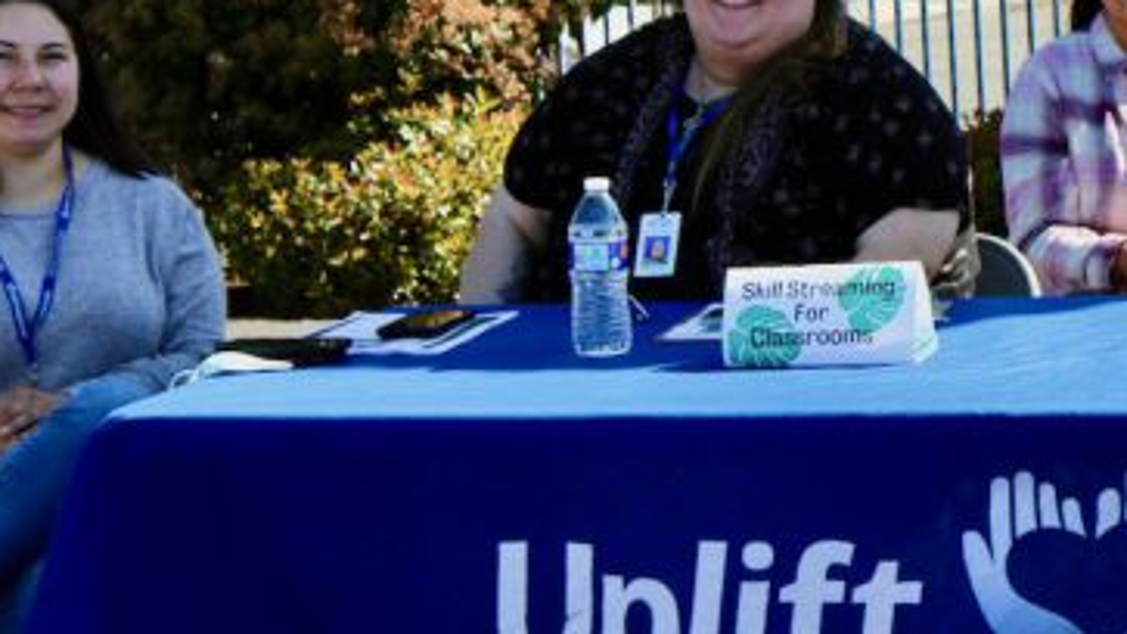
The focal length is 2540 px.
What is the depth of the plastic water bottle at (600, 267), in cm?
394.1
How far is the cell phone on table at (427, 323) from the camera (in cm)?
416.0
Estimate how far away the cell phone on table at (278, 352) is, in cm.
399.5
